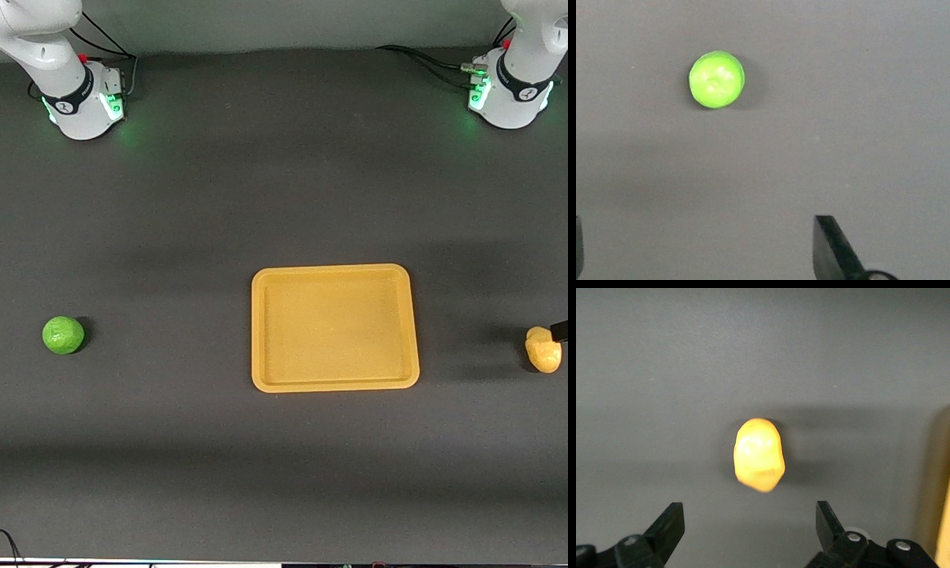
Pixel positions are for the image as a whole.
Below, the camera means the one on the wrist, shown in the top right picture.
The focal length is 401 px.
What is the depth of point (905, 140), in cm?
58.9
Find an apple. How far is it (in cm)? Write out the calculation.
Position in the image: (716, 79)
Opposite edges: (716, 50), (716, 109)
Span in pixels = 109 - 50 = 59 px
Real span ≈ 7.7 cm
Depth = focal length · real span / span in pixels = 401 · 7.7 / 59 = 52.3 cm
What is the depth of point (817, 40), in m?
0.575
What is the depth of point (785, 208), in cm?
61.5
